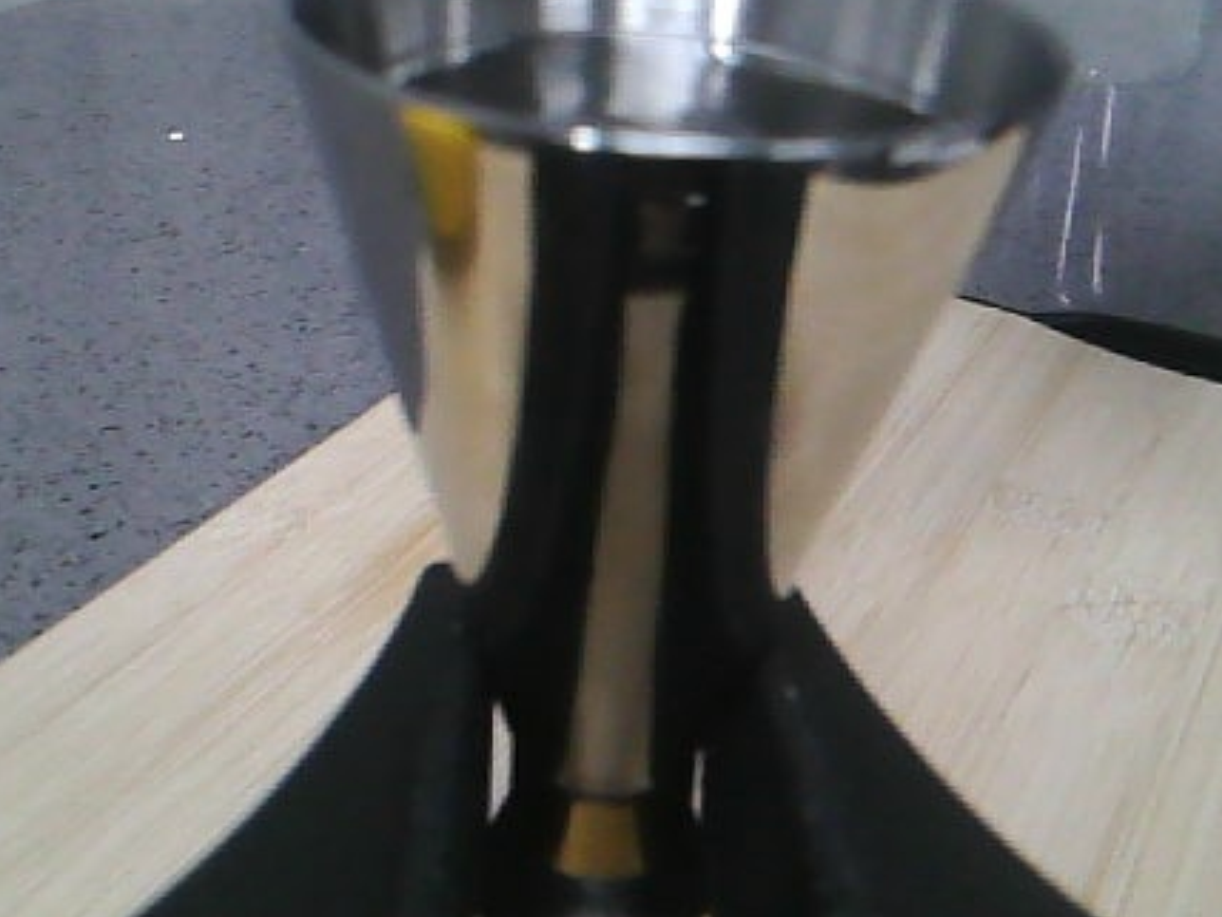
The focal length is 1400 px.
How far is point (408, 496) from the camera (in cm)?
26.2
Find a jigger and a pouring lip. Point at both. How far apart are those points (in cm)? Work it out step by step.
Jigger: pixel (670, 169), depth ≈ 6.3 cm
Pouring lip: pixel (935, 140), depth ≈ 6.8 cm
Difference in the image plane ≈ 1.3 cm
Depth difference = 6.8 − 6.3 = 0.5 cm
Straight-line distance = √(difference in the image plane² + depth difference²) = √(1.3² + 0.5²) = 1.4 cm
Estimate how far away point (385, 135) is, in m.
0.069
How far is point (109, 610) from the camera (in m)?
0.235
